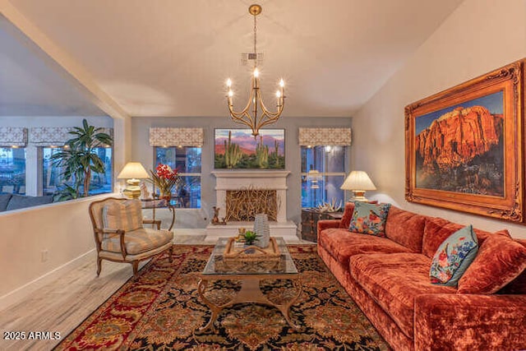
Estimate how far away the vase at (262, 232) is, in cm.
294.5
